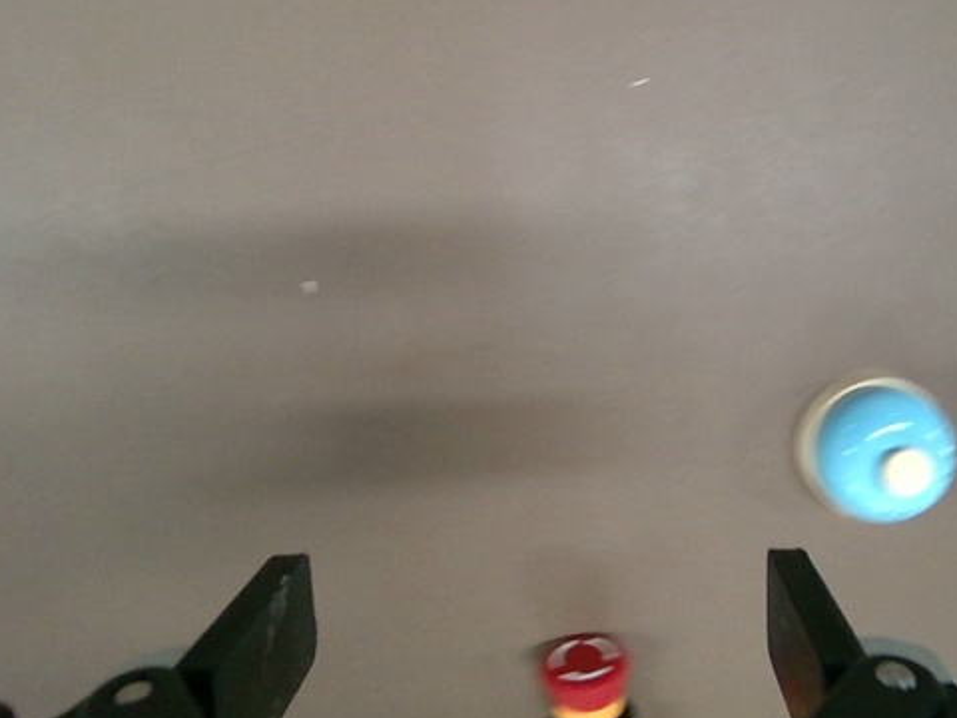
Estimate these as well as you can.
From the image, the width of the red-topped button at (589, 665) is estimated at 0.04 m.
